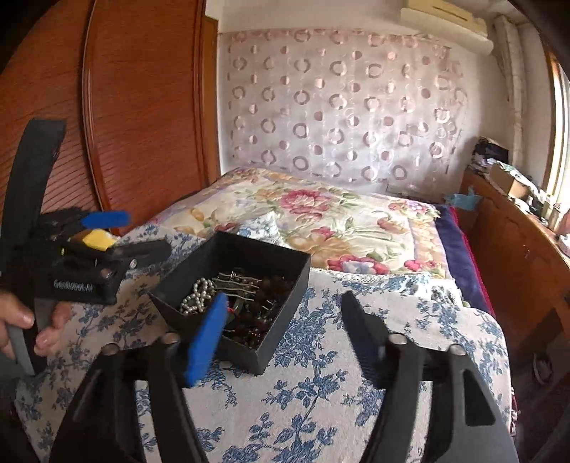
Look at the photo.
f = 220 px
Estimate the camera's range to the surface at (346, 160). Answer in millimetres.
I'd say 1850 mm.
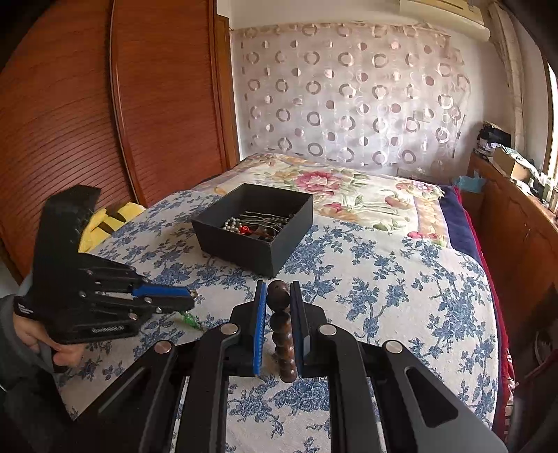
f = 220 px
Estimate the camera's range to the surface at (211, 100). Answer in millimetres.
I'd say 1122 mm.
